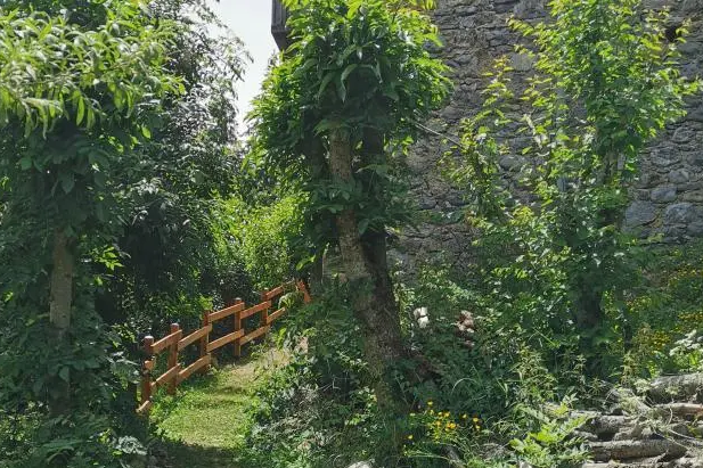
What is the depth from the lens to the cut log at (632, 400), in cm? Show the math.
Opposite edges: (612, 388), (642, 415)
Real size parallel to the image plane ≈ 22.0 cm
Apparent size = √((642 - 612)² + (415 - 388)²) = 40 px
Focal length ≈ 840 px
Distance = focal length · real size / apparent size = 840 · 22.0 / 40 = 462.0 cm
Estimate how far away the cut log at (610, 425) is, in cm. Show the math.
Opposite edges: (582, 427), (631, 422)
Real size parallel to the image plane ≈ 27.7 cm
Apparent size = √((631 - 582)² + (427 - 422)²) = 49 px
Distance = focal length · real size / apparent size = 840 · 27.7 / 49 = 474.9 cm
